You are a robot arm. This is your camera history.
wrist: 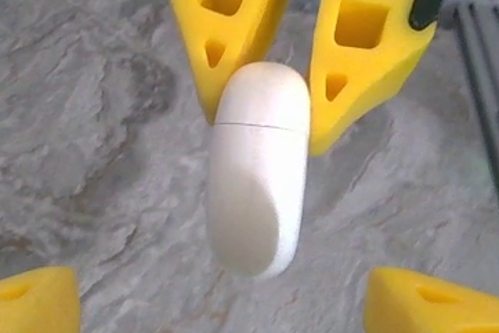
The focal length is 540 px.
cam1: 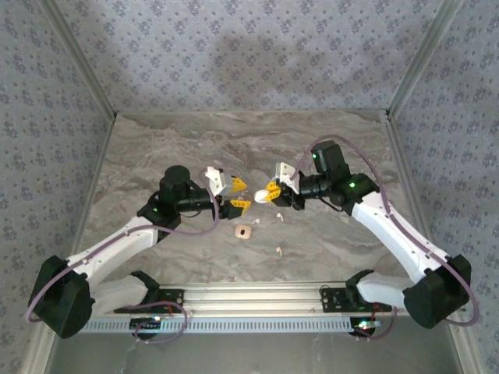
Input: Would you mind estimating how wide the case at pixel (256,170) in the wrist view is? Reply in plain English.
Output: Best guess: 2.0 centimeters.
